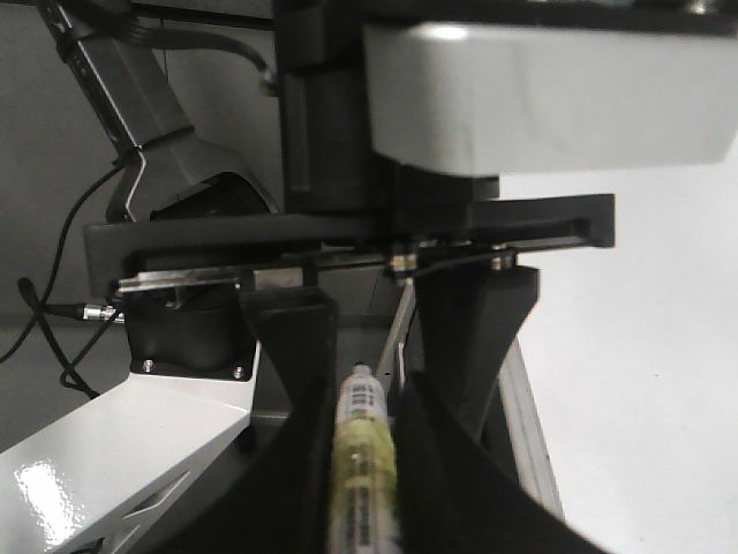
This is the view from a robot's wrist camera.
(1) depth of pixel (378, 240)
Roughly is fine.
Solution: 16 cm
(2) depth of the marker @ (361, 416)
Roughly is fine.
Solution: 10 cm
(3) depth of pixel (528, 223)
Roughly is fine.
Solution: 16 cm
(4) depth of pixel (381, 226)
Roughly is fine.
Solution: 14 cm
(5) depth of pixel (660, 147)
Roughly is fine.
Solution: 8 cm
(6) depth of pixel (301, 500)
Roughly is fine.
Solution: 7 cm
